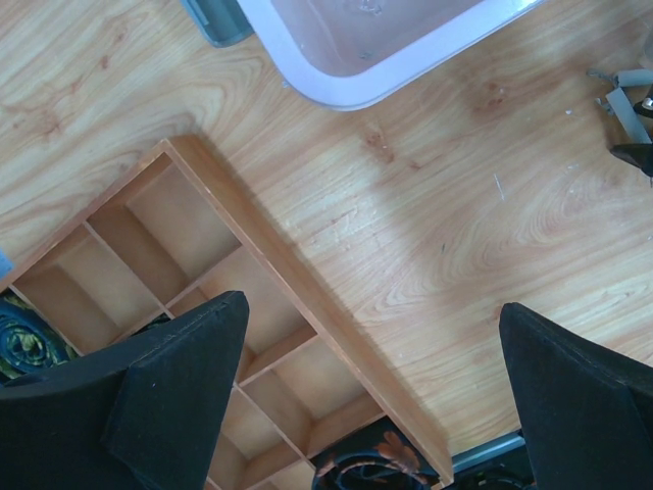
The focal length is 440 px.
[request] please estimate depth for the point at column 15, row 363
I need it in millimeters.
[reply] about 377 millimeters
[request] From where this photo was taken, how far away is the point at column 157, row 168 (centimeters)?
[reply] about 34.1 centimeters
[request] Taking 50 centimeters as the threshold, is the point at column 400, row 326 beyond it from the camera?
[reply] no
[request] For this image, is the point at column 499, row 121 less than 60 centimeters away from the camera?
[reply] yes
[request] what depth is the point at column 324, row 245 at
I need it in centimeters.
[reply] about 35.9 centimeters
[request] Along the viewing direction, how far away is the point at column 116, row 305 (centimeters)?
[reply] about 39.9 centimeters
